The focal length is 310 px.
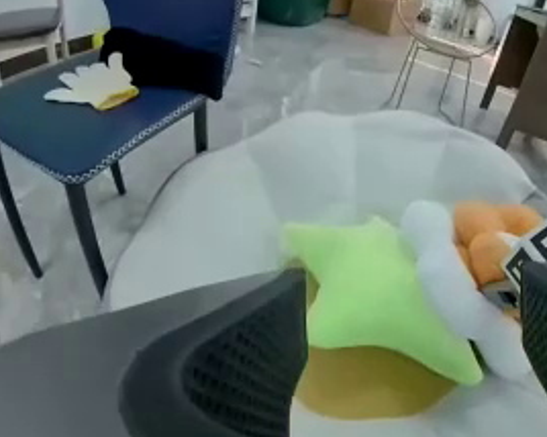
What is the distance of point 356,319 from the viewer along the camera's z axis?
16.92 inches

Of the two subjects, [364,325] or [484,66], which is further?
[484,66]

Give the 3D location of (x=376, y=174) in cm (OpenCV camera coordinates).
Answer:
(23.2, -9.6, 69.1)

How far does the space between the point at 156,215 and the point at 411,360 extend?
487 millimetres

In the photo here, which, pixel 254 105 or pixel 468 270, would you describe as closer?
pixel 468 270

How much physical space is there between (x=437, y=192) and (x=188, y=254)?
527 millimetres

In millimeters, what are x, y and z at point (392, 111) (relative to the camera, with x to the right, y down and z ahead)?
(303, -278, 740)

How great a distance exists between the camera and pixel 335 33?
2628mm

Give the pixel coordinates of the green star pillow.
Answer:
(370, 288)

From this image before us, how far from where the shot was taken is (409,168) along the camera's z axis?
673 mm

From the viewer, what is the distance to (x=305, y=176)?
687 millimetres

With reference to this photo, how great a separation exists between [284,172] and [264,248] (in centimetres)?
17.4

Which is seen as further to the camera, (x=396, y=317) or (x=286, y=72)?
(x=286, y=72)

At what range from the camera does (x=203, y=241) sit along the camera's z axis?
0.580 meters

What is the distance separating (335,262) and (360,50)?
2.409 m

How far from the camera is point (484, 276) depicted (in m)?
0.382

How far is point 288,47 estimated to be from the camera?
2120mm

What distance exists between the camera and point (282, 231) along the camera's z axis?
0.621 m
